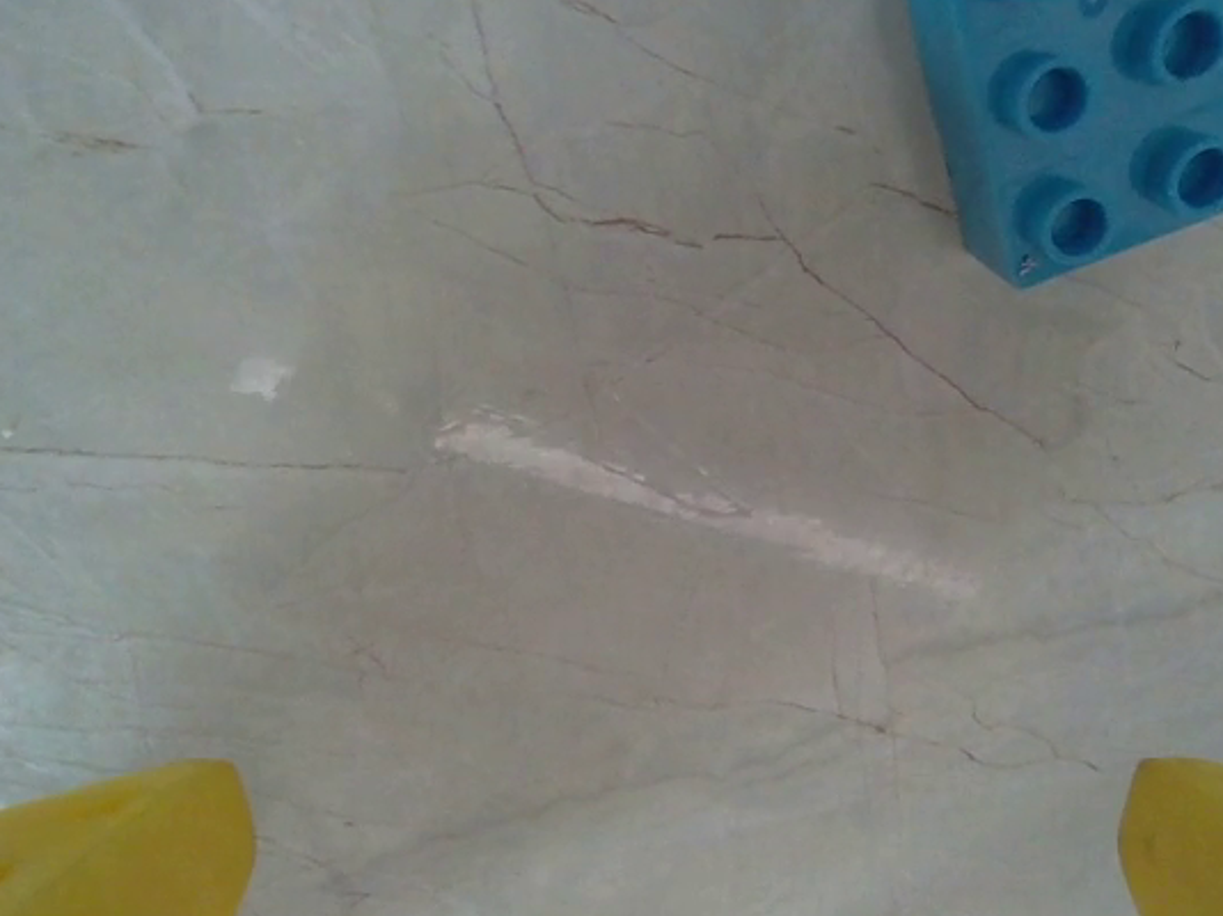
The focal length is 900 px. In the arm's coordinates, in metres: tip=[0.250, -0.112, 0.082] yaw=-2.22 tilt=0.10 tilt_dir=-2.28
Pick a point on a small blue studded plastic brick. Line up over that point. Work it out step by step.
Small blue studded plastic brick: pixel (1075, 40)
Spot straight below the gripper: (642, 499)
Gap right in the picture: about 0.050 m
Gap up in the picture: about 0.071 m
Picture right, in the arm's axes = (cos(yaw), sin(yaw)) = (cos(-2.22), sin(-2.22)) = (-0.605, -0.797)
Picture up, in the arm's axes = (-sin(yaw), cos(yaw)) = (0.797, -0.605)
Move = gap right * picture right + gap up * picture up = 0.050 * (-0.605, -0.797) + 0.071 * (0.797, -0.605) = (0.026, -0.083) m
New position = tip + move = (0.250, -0.112) + (0.026, -0.083) = (0.276, -0.195) m
Length of the move = sqrt(0.026^2 + (-0.083)^2) = 0.087 m
Already lined up (within 0.02 m)? 0.087 >= 0.02, so no
